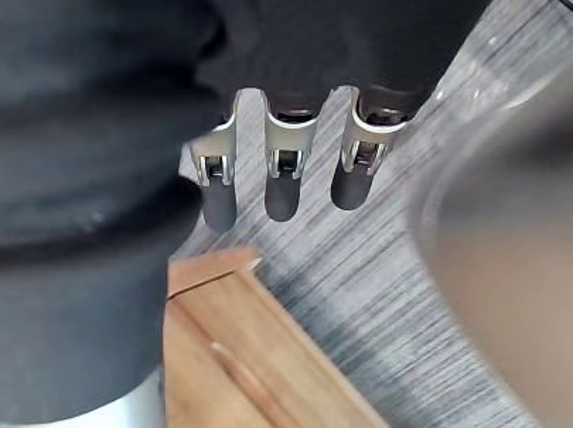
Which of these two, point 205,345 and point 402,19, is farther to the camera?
point 205,345

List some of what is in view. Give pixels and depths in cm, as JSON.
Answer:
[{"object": "nightstand", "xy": [280, 410], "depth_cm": 42.3}]

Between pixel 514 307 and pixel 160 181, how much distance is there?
14.1 centimetres

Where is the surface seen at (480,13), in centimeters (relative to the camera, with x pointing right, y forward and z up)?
(3.2, 7.7, 3.3)

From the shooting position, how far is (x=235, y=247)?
2.175 feet

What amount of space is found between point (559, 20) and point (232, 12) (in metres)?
0.59

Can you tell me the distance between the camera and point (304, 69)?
0.08 m

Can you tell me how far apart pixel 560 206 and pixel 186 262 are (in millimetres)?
451

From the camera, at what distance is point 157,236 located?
60mm

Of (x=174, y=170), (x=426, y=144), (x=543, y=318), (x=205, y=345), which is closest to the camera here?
(x=174, y=170)

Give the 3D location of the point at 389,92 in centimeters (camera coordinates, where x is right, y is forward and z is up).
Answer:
(2.3, 10.1, 2.7)

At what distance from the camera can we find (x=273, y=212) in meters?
0.19

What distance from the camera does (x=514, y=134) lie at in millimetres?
193

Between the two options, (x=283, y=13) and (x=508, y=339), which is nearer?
(x=283, y=13)

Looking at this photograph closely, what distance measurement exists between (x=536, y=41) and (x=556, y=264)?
18.98 inches

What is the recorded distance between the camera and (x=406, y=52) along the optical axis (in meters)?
0.08

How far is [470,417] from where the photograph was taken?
1.935ft

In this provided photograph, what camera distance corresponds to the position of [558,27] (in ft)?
1.71
